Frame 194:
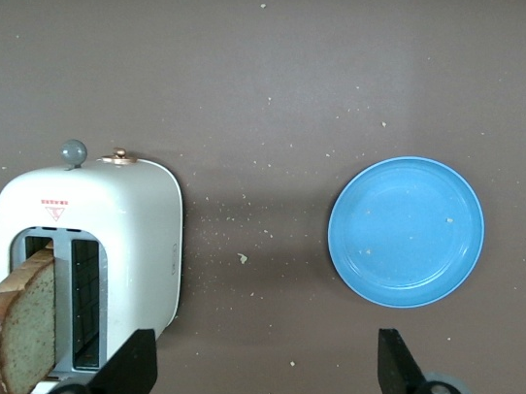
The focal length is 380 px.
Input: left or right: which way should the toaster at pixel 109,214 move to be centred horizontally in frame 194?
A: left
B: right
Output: B
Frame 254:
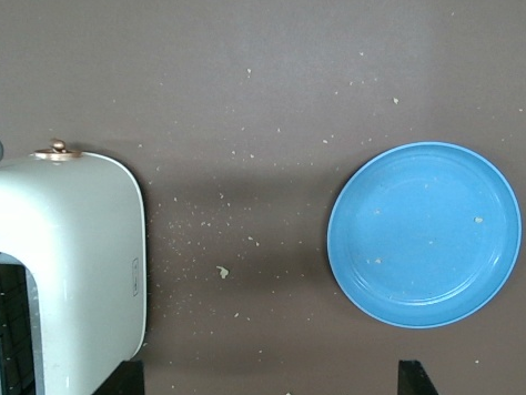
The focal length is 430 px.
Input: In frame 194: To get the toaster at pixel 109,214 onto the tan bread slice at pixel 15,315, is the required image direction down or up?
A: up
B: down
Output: B
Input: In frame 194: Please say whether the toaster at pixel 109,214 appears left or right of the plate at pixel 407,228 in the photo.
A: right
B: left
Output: B
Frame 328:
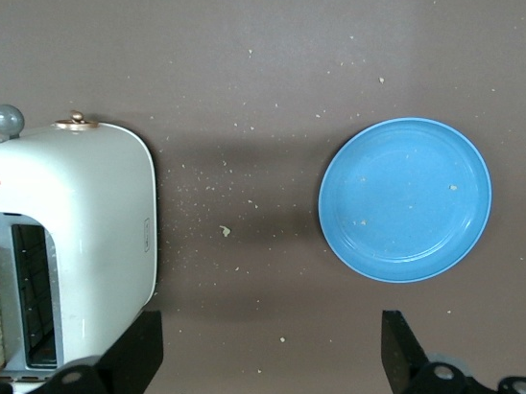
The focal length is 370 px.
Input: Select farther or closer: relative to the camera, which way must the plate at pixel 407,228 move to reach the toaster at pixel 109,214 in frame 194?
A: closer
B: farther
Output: A
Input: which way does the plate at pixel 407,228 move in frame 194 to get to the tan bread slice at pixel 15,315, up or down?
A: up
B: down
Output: B
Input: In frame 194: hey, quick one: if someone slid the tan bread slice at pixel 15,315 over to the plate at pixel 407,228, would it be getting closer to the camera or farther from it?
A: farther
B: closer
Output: A
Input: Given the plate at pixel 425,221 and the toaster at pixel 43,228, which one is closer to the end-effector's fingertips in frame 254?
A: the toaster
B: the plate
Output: A
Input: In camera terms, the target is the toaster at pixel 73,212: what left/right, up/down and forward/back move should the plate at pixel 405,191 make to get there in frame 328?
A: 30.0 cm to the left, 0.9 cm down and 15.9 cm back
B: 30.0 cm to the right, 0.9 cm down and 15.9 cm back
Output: A
